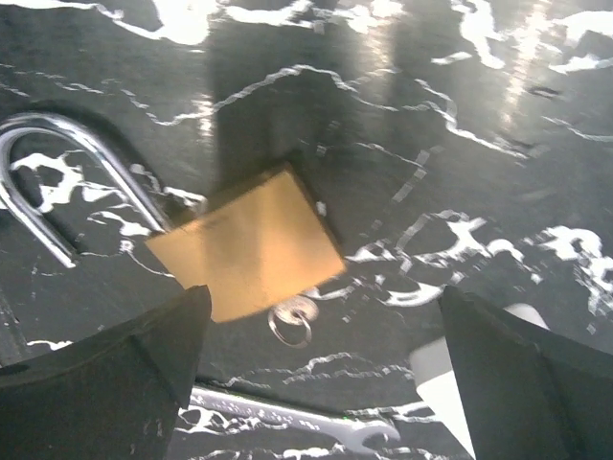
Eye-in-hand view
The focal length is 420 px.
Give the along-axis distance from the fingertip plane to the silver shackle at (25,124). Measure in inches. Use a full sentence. Along where the gripper points, the separation between its tips and the silver shackle at (25,124) is 1.8 inches.
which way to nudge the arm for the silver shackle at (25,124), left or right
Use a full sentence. With the gripper as reference, the silver shackle at (25,124) sits to the left.
